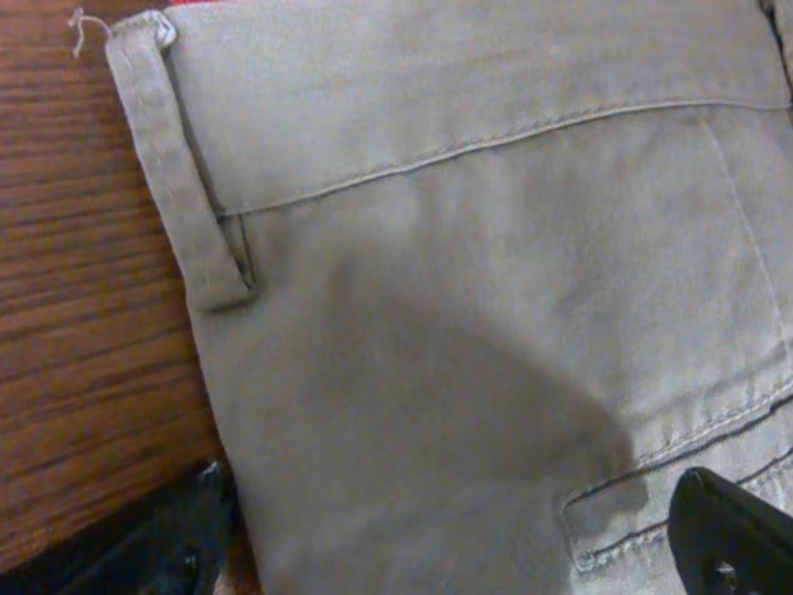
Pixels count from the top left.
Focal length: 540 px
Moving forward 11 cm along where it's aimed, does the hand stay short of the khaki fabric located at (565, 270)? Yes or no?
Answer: no
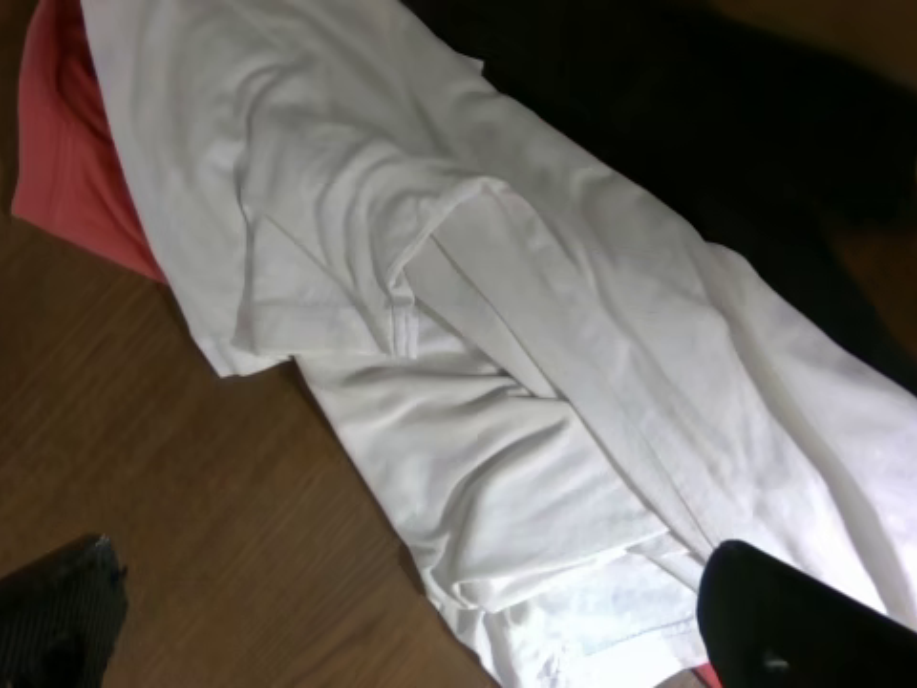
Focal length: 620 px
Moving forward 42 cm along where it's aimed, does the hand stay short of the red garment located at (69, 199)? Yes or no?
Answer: no
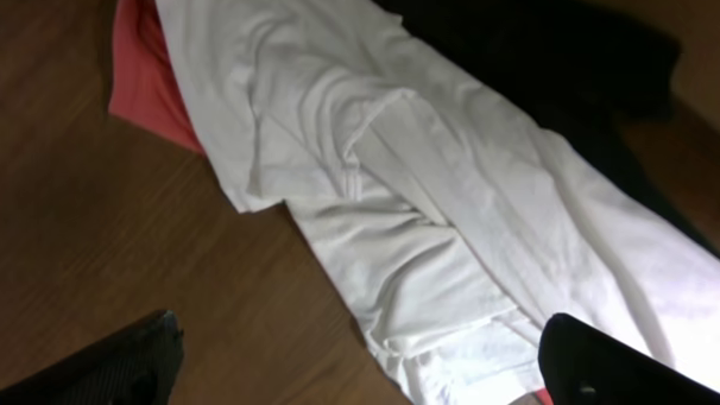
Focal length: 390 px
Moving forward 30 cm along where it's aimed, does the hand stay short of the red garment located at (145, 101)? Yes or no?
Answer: no
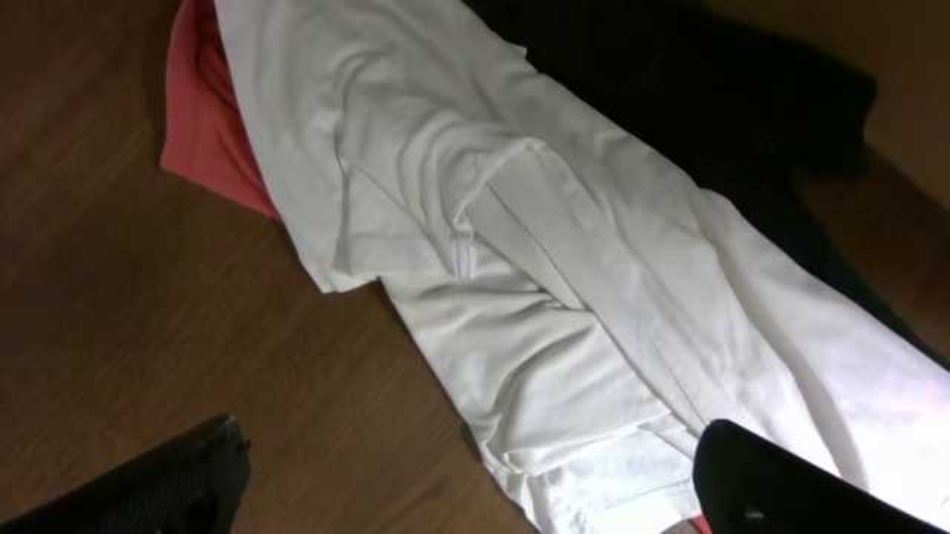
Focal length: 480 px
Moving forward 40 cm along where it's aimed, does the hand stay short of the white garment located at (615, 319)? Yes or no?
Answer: no
